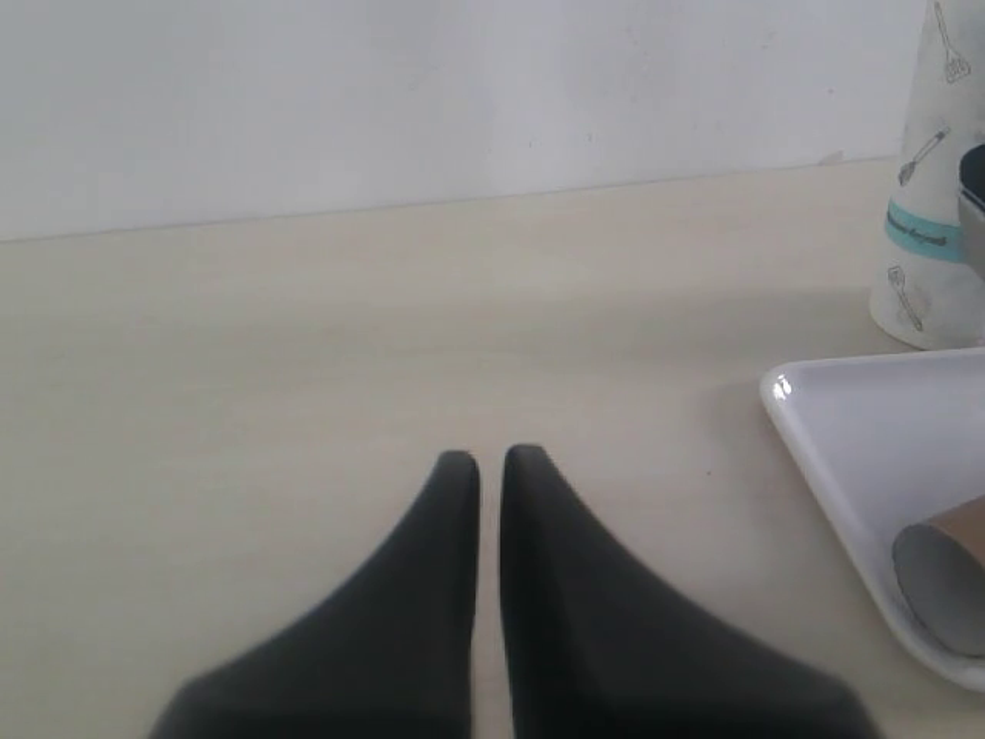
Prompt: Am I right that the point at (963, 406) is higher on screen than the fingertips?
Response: yes

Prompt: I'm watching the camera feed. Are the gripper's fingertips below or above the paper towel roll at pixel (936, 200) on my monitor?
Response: below

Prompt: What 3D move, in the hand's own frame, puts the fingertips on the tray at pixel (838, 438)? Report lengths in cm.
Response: 17 centimeters to the right, 10 centimeters down, 23 centimeters forward

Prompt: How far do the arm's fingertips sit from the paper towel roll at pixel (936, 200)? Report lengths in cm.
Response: 38 centimeters

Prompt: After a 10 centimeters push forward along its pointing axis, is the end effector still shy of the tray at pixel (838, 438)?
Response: yes

